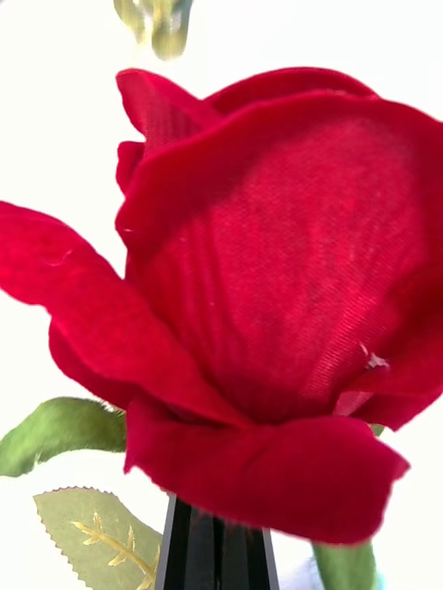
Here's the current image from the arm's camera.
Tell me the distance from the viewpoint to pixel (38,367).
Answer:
Depth: 18.6 cm.
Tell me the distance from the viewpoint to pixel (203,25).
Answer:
Depth: 24.2 cm.
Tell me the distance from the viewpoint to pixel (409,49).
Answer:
Depth: 27.4 cm.
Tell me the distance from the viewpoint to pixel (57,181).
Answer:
Depth: 20.5 cm.
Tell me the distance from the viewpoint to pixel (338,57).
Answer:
Depth: 26.0 cm.
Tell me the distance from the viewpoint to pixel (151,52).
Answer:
Depth: 23.0 cm.
